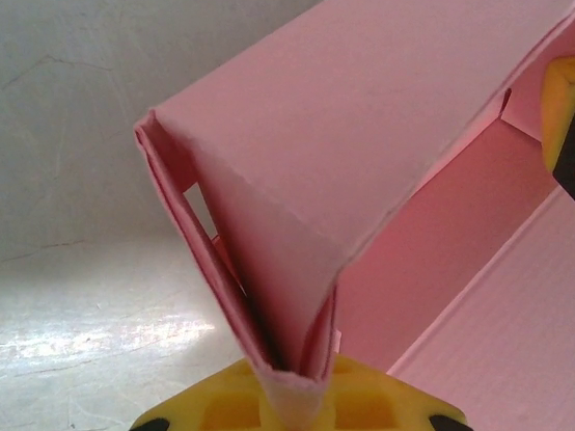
Question: From this vantage point, how far off is the surface at (x=155, y=213), in centimeters? A rough figure will do.
Answer: 11 cm

Question: Checking: how far is the surface at (x=147, y=174) from my camera right now, in centimeters? A rough figure will do.
Answer: 10 cm

Question: how far away is the surface at (x=124, y=372) from the camera in this shot
Report lengths in centimeters. A rough figure will do.
Answer: 12 cm

Question: How much farther away does the surface at (x=359, y=338) sit than the surface at (x=82, y=27), in centimeters? A rough figure will do.
Answer: 6 cm

